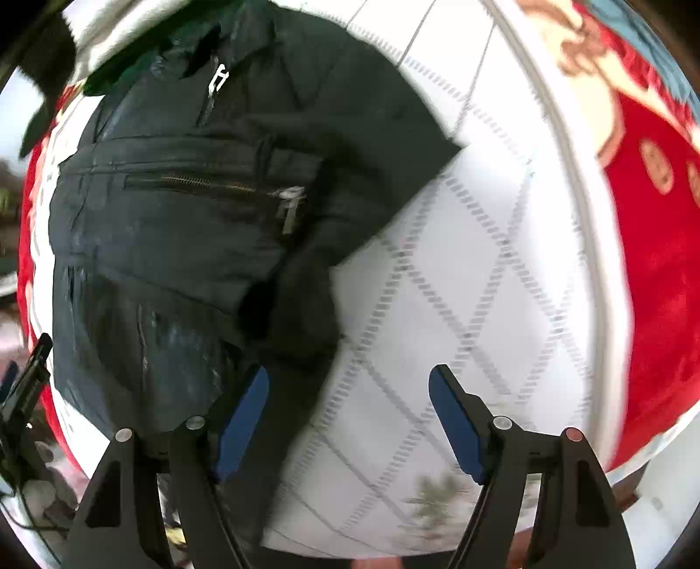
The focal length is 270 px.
More than 220 millimeters between the camera and the spot at pixel (447, 396)? no
Quick one: depth of the spot at pixel (231, 437)? Reply in plain English. 71 millimeters.
Find the depth of the spot at pixel (204, 499). Reply in plain English. About 44 millimeters from the camera.
Guess how far the spot at pixel (174, 457) is from the lens. Reply in plain English. Approximately 54 millimeters.
Measure the spot at pixel (174, 457) to the spot at pixel (142, 442), straight line. Reply in plain English. Just about 21 millimeters.
